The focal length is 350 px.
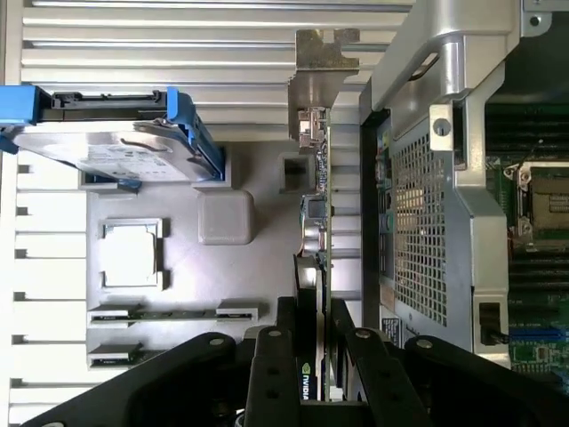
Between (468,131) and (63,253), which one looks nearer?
(468,131)

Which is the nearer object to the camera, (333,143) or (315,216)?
(315,216)

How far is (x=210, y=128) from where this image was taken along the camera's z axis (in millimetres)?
337

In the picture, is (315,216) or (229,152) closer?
(315,216)

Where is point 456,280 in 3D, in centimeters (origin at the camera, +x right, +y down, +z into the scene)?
(8.8, 3.2, 17.7)

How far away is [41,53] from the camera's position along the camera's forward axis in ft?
1.11

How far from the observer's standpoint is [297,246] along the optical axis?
32.7 centimetres

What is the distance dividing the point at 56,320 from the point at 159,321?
11.7 centimetres

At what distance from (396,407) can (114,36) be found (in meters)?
0.39

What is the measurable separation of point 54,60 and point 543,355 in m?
0.54

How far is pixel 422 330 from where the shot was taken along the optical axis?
0.22 meters

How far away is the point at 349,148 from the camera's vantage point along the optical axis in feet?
1.10

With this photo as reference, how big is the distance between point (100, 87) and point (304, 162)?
0.21 m

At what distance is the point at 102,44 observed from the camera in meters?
0.34

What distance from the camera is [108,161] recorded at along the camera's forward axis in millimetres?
240

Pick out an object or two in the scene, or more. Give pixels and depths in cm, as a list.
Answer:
- hard drive [116,147]: 20.7 cm
- gpu [313,223]: 15.4 cm

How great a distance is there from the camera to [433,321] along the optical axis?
204 millimetres

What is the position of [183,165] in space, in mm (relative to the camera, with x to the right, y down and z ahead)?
(-73, -38, 255)
